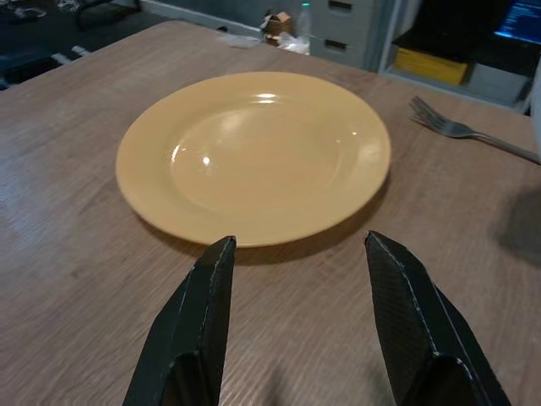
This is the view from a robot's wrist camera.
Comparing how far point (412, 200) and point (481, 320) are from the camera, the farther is point (412, 200).
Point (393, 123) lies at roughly 29.7cm from the camera.
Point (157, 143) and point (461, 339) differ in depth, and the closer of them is point (461, 339).
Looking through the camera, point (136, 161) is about 24.7cm away.
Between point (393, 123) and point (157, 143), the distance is 19.6cm.
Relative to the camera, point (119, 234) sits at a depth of 21.9cm.
